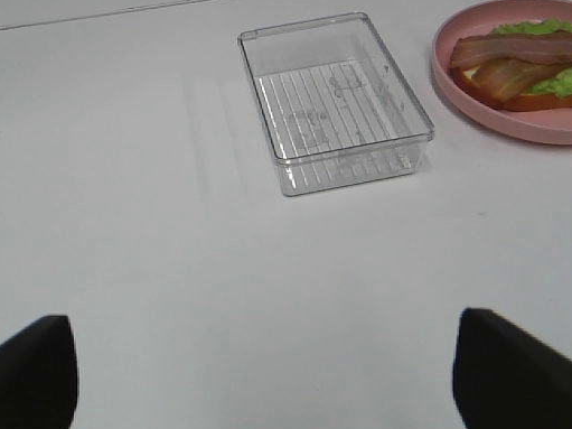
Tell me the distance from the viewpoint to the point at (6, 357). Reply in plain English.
The depth is 9.4 cm.

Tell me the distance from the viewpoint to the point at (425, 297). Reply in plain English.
The depth is 40.8 cm.

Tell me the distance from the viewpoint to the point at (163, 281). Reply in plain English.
The depth is 42.0 cm.

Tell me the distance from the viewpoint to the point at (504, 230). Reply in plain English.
The depth is 44.7 cm.

